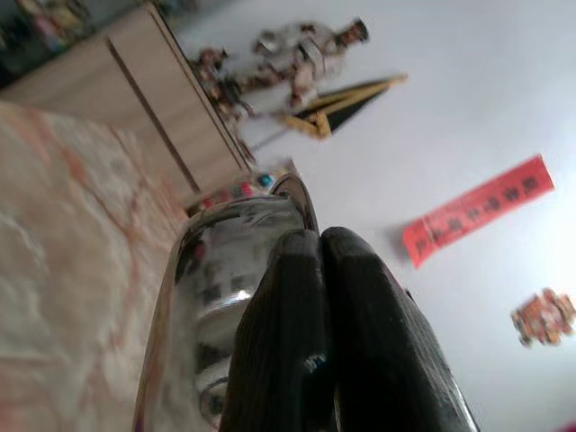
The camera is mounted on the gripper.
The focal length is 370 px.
The spot at pixel (262, 285) and the spot at pixel (124, 314): distance? (Unit: m) Roughly is fine.
About 0.43 m

How far is the spot at pixel (262, 285) from where the picture was taken? (Unit: m) Roughly is fine.
About 0.07 m

How far away does the spot at pixel (240, 154) sit from the point where this was shot? (Unit: m) Roughly is fine.
About 1.14 m

In this image, which is closer: the spot at pixel (124, 314) or the spot at pixel (94, 328)?
The spot at pixel (94, 328)

